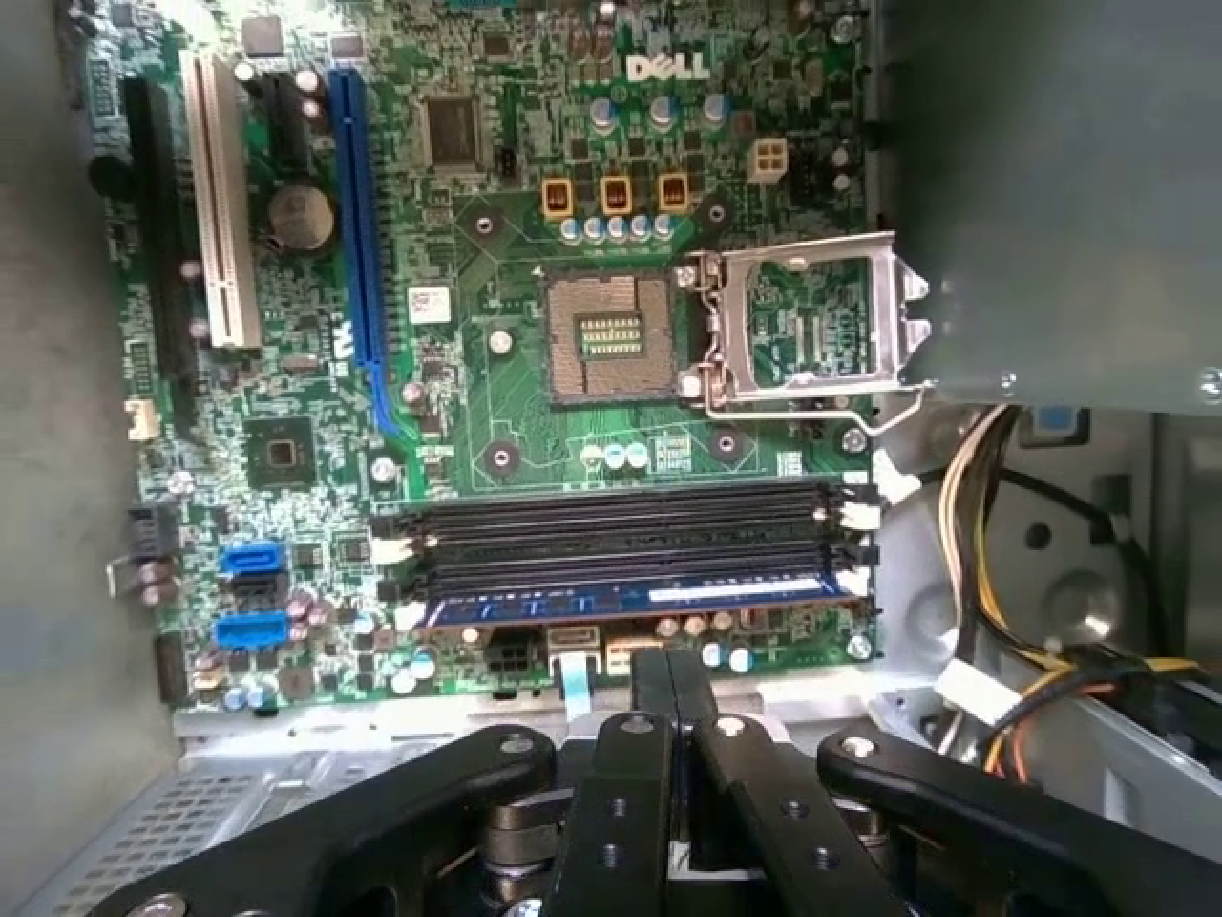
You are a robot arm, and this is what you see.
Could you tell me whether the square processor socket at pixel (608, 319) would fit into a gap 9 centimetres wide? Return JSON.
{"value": true}
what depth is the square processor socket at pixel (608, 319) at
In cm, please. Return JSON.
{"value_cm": 25}
